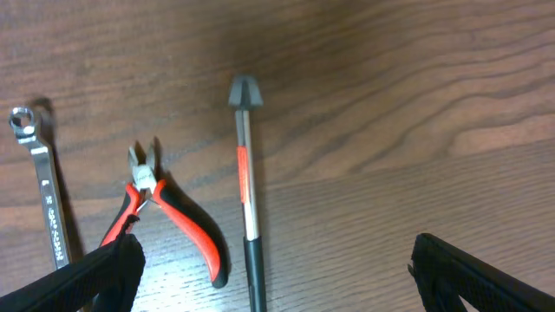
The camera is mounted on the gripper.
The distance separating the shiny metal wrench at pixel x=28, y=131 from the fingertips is 18 centimeters.
